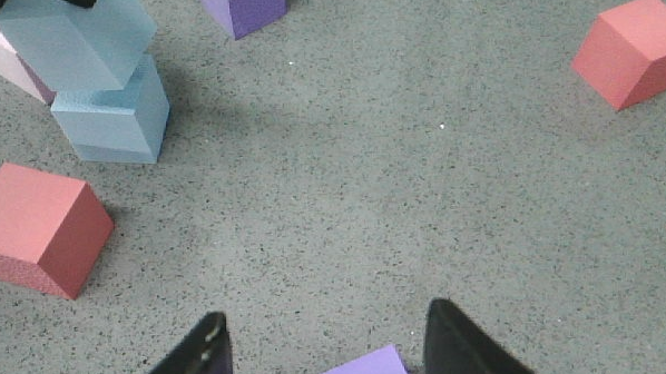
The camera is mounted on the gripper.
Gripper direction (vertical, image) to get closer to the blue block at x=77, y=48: up.
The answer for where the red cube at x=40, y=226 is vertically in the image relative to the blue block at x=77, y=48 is down.
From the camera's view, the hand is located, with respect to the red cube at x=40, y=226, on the right.
